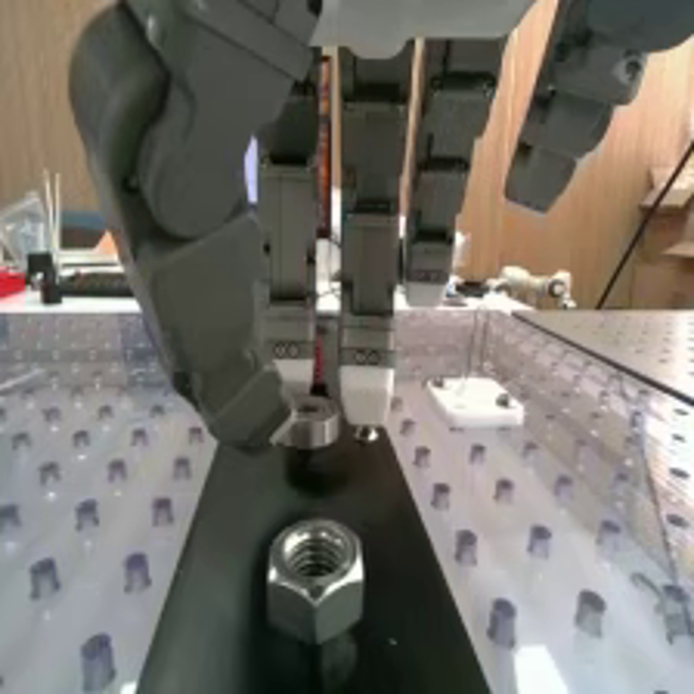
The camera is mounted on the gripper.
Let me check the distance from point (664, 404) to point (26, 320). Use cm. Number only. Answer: 47.1
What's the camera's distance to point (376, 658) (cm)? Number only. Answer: 8.5
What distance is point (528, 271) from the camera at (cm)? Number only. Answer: 275.8
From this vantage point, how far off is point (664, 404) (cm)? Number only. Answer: 22.7
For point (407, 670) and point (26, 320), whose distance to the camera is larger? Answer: point (26, 320)
